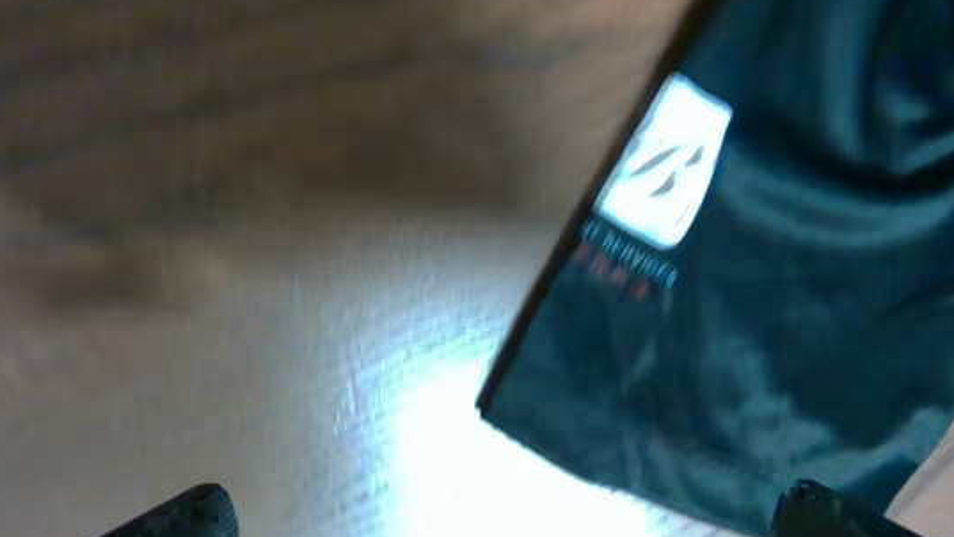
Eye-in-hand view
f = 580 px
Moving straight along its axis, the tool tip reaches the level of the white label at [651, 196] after 82 mm.
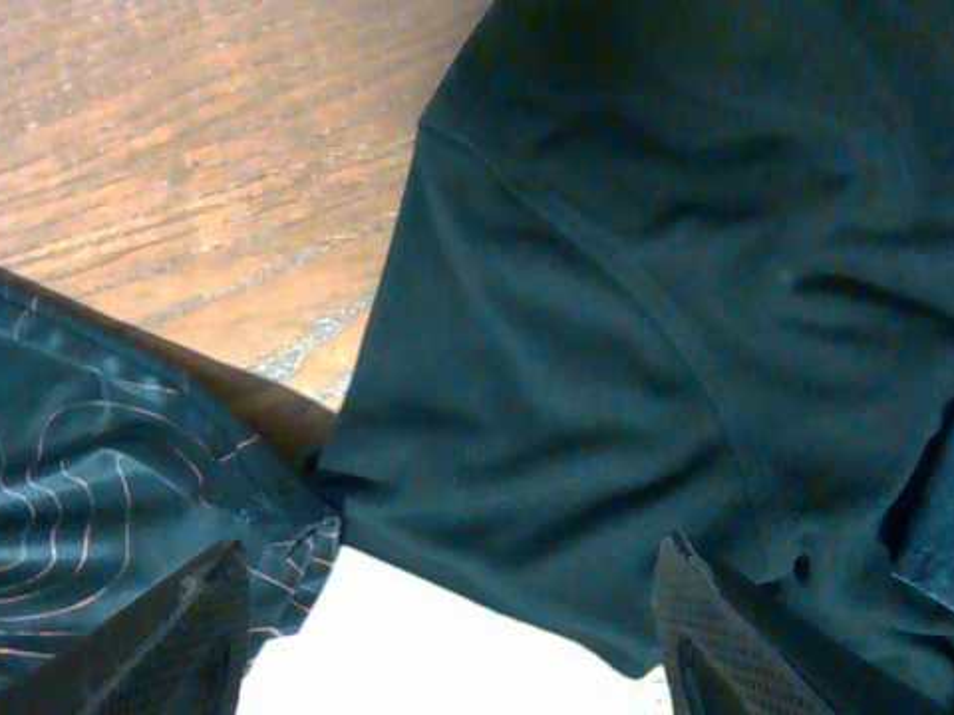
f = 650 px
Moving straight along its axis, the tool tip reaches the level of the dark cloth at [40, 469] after 139 mm.
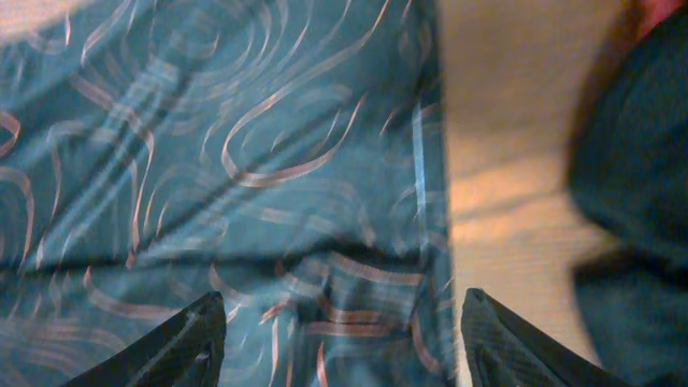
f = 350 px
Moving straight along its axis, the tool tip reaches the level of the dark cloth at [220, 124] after 150 mm.
